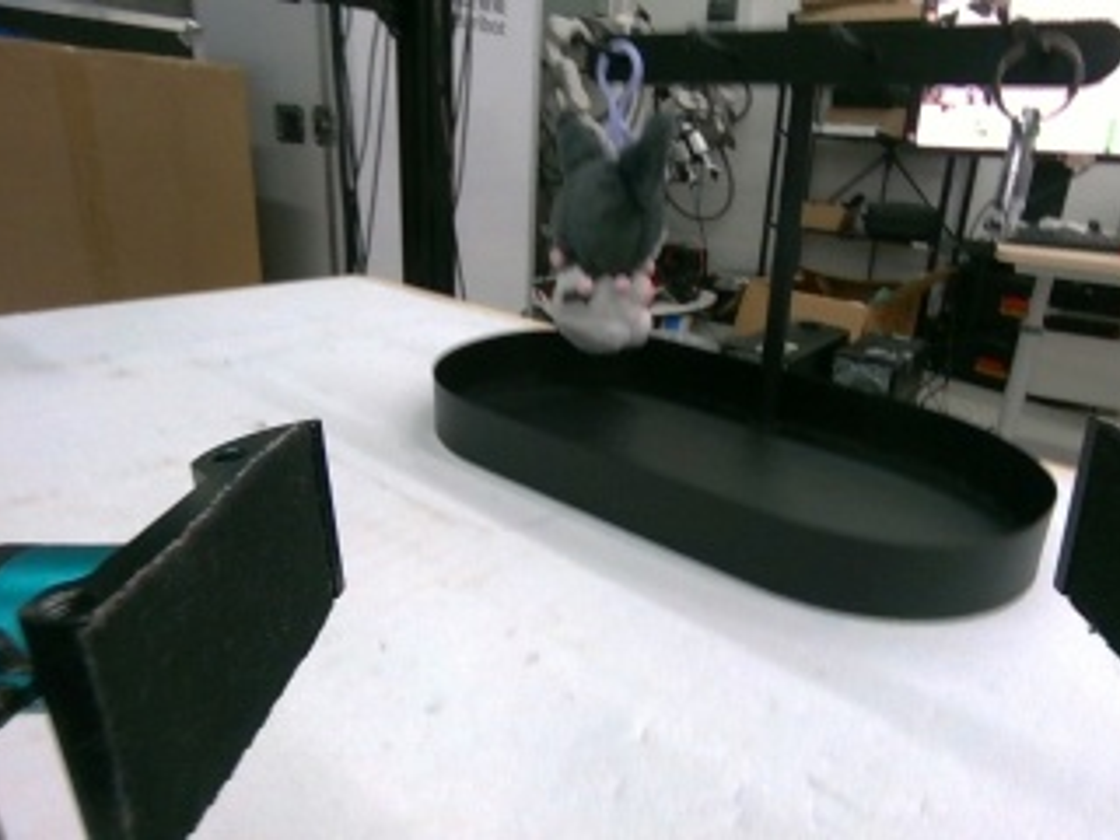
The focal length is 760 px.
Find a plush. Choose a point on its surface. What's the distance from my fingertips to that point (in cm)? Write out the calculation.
Where the fingertips would meet: at (675, 476), depth ~ 11.2 cm
Plush: at (607, 225), depth ~ 38.5 cm
Ahead = object depth - fingertip depth = 38.5 - 11.2 = 27.3 cm
Right of the fingertips ~ -1.3 cm
Down from the fingertips ~ -10.7 cm
Total distance = sqrt(ahead**2 + right**2 + down**2) = sqrt(27.3**2 + (-1.3)**2 + (-10.7)**2) = 29.4 cm
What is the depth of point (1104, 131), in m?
1.44
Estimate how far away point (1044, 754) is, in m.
0.20
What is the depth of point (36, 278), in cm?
163.4
